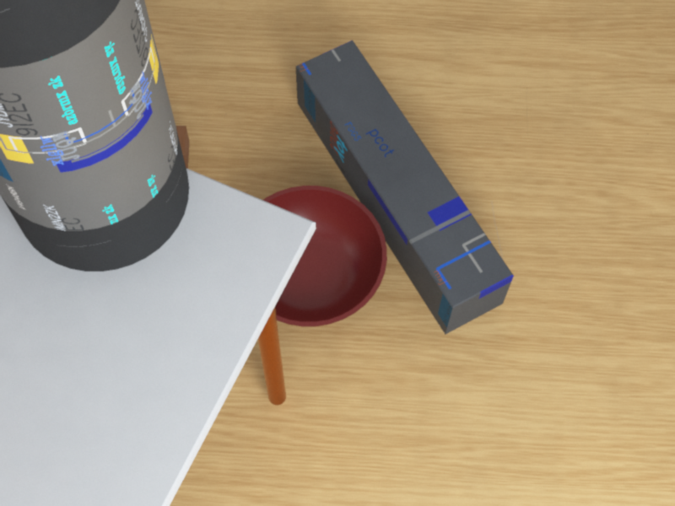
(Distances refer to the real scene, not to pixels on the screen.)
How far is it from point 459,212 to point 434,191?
0.02 metres

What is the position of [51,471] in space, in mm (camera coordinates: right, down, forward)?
(-112, 86, 416)

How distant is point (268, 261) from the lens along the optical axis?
454mm

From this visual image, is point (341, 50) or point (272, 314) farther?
point (341, 50)

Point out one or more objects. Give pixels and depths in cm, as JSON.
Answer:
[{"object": "box", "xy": [402, 187], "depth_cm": 65.6}]

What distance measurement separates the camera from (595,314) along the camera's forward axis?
671 mm

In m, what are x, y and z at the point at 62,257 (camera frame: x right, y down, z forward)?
(-0.115, 0.002, 0.443)

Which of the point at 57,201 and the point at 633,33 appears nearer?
the point at 57,201

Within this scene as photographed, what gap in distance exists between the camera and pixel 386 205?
0.65m

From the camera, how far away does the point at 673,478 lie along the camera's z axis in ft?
2.06

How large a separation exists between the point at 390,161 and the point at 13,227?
271mm

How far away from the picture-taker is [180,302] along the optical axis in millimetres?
446

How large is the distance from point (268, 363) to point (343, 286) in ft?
0.38

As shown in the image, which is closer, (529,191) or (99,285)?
(99,285)

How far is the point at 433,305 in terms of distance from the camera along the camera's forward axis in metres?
0.66

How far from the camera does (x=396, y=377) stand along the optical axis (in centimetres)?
65.3

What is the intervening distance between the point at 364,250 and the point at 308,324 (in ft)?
0.22

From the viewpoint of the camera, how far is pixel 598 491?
624 millimetres
